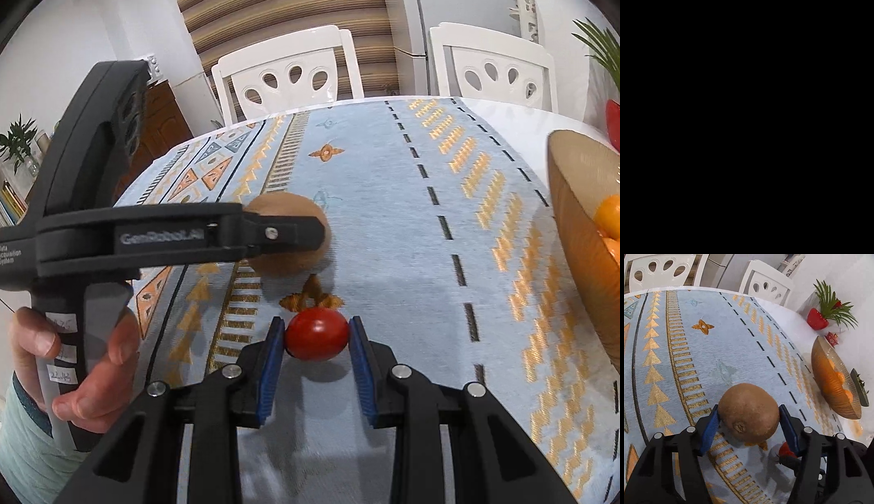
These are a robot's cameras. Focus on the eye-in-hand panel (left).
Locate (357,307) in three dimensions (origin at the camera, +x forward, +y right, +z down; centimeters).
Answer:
(15.5, 3.0, 3.6)

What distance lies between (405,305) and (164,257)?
13.5 centimetres

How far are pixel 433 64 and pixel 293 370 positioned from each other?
632 millimetres

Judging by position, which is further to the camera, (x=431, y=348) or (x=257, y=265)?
(x=257, y=265)

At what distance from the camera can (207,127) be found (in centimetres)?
170.7

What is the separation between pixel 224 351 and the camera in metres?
0.16

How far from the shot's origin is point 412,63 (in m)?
0.75

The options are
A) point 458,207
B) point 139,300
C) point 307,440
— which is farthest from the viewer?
point 139,300

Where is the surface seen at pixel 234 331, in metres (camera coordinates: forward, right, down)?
(0.166, -0.054, 0.055)

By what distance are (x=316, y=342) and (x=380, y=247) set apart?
0.326 ft

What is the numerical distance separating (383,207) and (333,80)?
47.7 centimetres

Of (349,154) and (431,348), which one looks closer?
(431,348)

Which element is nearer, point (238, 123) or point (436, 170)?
point (436, 170)

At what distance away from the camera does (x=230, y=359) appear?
5.97 inches

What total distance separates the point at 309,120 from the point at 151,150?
1353mm

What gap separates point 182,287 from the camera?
0.676ft

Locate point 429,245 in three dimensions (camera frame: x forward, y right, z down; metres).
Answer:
(0.172, 0.088, -0.006)

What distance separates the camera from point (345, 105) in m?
0.40

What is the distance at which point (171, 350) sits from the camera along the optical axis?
0.17 metres

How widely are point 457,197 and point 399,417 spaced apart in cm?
19.7

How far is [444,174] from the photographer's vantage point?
0.722 feet

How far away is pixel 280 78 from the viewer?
0.52m

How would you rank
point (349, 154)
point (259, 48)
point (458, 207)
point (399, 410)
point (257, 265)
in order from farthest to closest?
1. point (259, 48)
2. point (349, 154)
3. point (458, 207)
4. point (257, 265)
5. point (399, 410)
